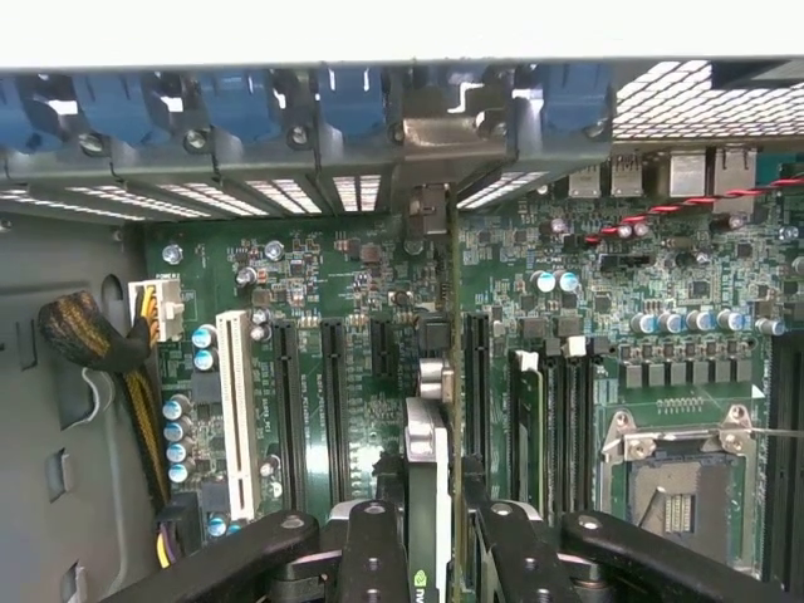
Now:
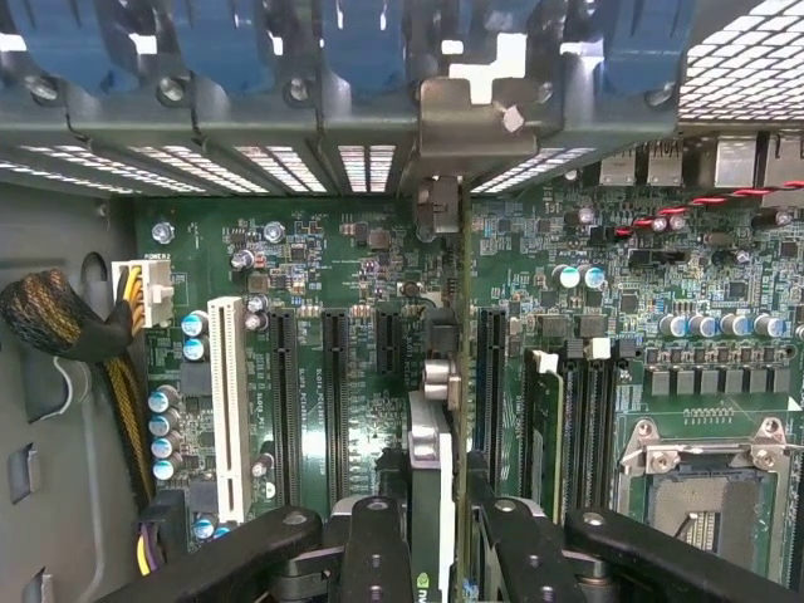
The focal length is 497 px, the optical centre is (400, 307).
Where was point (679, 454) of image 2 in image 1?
[654, 441]
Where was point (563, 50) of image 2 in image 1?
[515, 95]
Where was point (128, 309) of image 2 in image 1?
[146, 325]
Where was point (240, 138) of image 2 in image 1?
[251, 175]
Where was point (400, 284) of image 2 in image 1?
[391, 294]
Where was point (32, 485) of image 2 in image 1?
[66, 485]
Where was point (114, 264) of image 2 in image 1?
[131, 284]
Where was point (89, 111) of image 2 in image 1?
[129, 159]
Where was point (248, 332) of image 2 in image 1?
[253, 342]
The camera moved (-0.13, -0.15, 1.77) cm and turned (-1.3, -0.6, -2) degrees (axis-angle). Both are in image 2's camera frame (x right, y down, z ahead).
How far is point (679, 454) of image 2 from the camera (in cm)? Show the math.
Match in image 1: (654, 441)
Lens distortion: small
With the camera's turn undone = (654, 441) rotated by (1.3, 0.6, 2) degrees = (654, 439)
Disparity in x = 654 - 679 = -25 px
Pixels from centre = 654 - 400 = 254 px
Depth = (focal length * move right - pixels from centre * move ahead) / disparity = (497 * (-0.13) - 254 * 1.77) / (-25) = (-64.61 - 449.58) / (-25) = -514.19 / (-25) = 20.6 cm
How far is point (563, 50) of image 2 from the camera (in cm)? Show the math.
Match in image 1: (515, 95)
Lens distortion: small
With the camera's turn undone = (515, 95) rotated by (1.3, 0.6, 2) degrees = (529, 85)
Disparity in y = 85 - 50 = 35 px
Pixels from centre = 85 - 307 = -222 px
Depth = (focal length * move down - pixels from centre * move ahead) / disparity = (497 * (-0.15) - (-222) * 1.77) / 35 = (-74.55 - (-392.94)) / 35 = 318.39 / 35 = 9.1 cm
